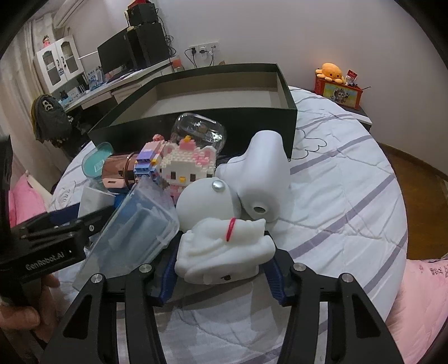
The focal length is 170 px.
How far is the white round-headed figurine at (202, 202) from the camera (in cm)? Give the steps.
Real size ≈ 3.9 cm
Endpoints: (176, 209), (236, 194)
Apparent size = √((236 − 176)² + (209 − 194)²) = 62 px
Depth = focal length × real size / apparent size = 170 × 3.9 / 62 = 10.7 cm
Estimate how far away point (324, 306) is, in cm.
7.9
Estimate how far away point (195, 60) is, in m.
1.110
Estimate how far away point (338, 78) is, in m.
0.727
